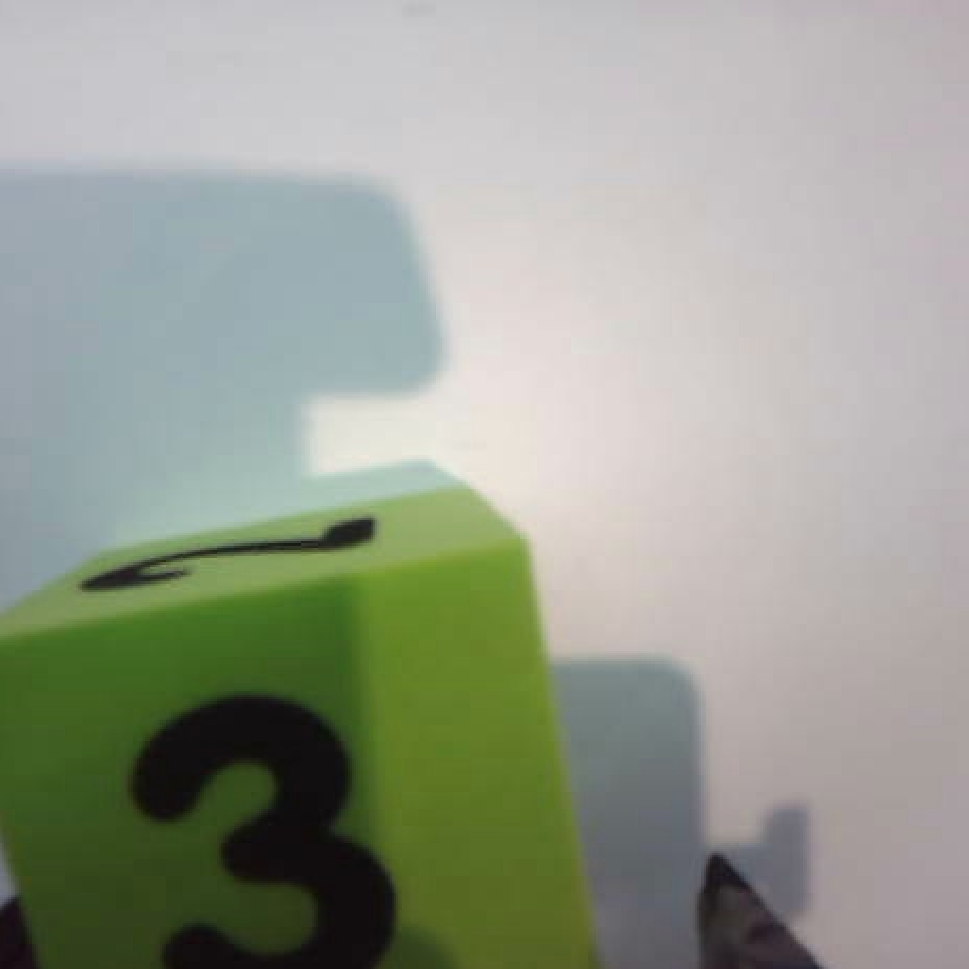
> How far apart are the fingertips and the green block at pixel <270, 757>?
2.4 cm
